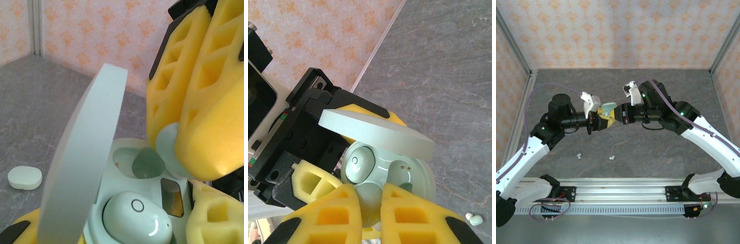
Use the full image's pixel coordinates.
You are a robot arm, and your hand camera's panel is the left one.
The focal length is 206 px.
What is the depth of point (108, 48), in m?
0.756
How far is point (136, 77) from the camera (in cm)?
78.7
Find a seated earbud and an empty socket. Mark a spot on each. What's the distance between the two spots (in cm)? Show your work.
Seated earbud: pixel (137, 221), depth ≈ 5.8 cm
Empty socket: pixel (147, 165), depth ≈ 9.3 cm
Difference in the image plane ≈ 0.9 cm
Depth difference = 9.3 - 5.8 = 3.5 cm
Straight-line distance = √(difference in the image plane² + depth difference²) = √(0.9² + 3.5²) = 3.6 cm
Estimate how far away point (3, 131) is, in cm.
48.3
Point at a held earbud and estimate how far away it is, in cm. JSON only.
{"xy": [170, 145], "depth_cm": 6.9}
